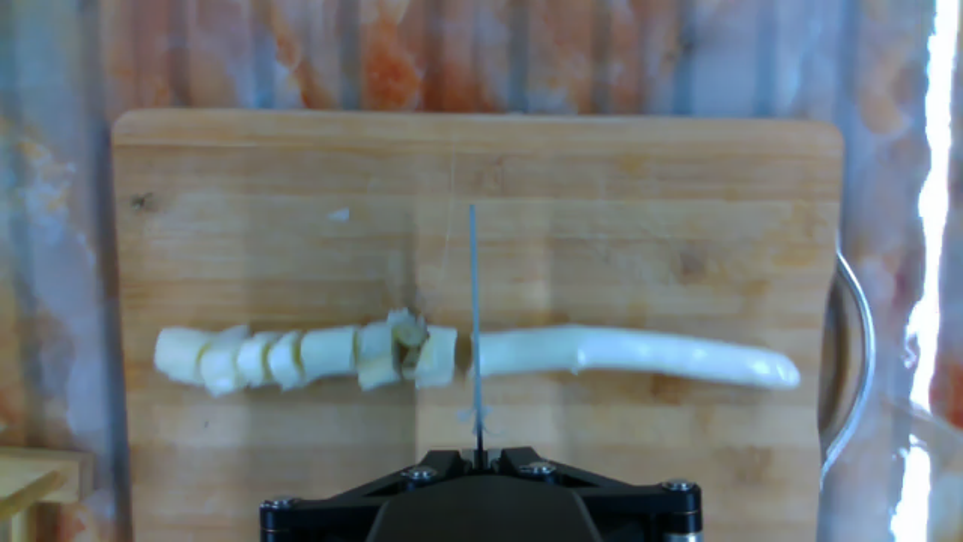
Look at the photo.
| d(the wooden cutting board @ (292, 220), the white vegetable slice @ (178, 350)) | 7.6 centimeters. |
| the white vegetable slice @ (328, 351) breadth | 2.3 centimeters. |
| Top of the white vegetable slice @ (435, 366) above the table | 3.5 centimeters. |
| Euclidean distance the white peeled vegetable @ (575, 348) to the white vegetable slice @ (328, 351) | 11.3 centimeters. |
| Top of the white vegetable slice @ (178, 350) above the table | 3.7 centimeters. |
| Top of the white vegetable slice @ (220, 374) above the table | 3.8 centimeters. |
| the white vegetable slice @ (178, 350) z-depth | 30.4 centimeters. |
